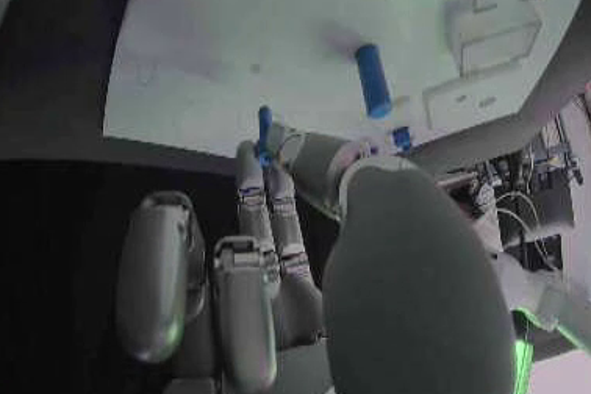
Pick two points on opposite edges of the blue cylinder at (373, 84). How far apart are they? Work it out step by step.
Physical size: about 4.2 cm
Edge pixels: (365, 46), (381, 116)
Apparent size = sqrt((381 - 365)^2 + (116 - 46)^2) = 72 px
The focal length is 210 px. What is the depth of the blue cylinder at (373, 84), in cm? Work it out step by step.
Depth = focal length * physical size / apparent size = 210 * 4.2 / 72 = 12.2 cm
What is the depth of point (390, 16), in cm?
10.6
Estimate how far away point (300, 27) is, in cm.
10.4
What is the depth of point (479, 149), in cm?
44.8
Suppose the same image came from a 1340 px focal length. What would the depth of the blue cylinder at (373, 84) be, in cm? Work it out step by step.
Depth = focal length * physical size / apparent size = 1340 * 4.2 / 72 = 78.2 cm
